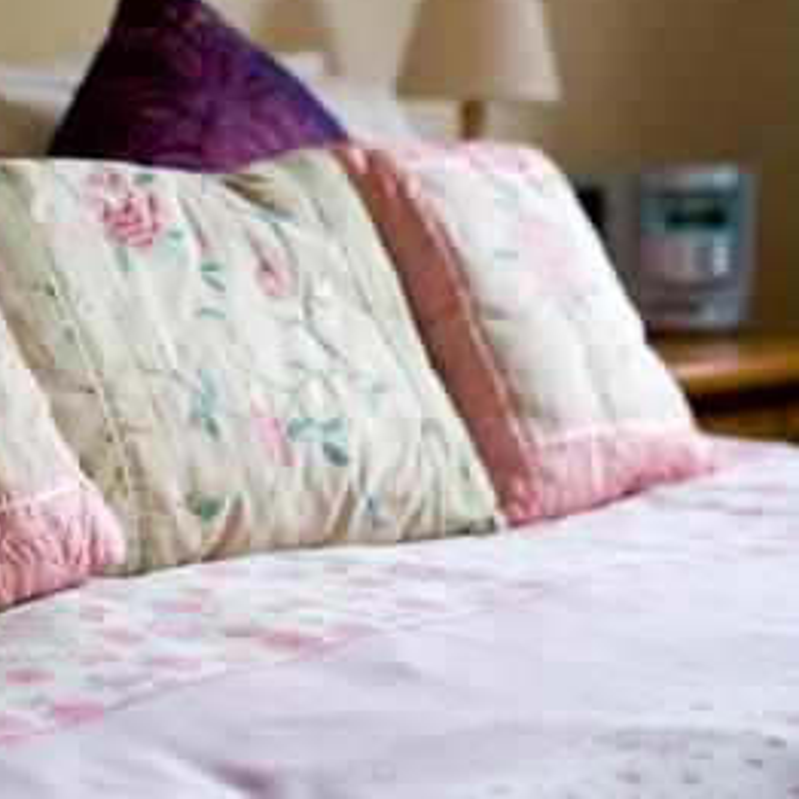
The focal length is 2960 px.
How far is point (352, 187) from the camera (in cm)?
264.3
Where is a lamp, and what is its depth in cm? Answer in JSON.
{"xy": [480, 19], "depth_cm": 375.2}
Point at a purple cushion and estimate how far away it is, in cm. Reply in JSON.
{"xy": [184, 89], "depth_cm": 277.4}
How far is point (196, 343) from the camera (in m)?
2.348
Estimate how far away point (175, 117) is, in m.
2.737
